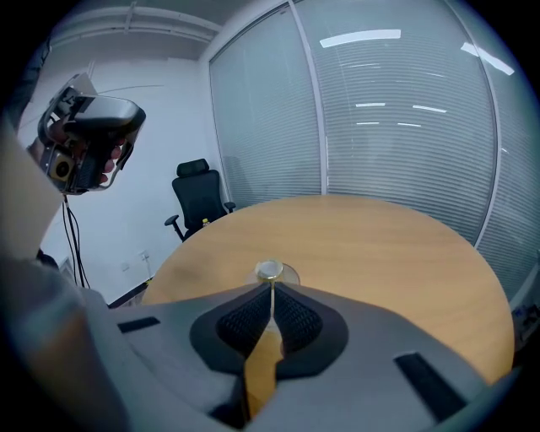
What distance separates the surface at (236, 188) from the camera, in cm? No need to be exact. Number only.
134
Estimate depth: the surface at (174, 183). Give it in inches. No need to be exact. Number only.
45
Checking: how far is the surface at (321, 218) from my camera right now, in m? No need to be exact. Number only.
0.45
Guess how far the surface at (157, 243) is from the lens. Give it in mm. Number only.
1108
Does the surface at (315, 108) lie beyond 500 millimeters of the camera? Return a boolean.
true
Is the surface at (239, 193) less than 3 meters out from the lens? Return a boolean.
true
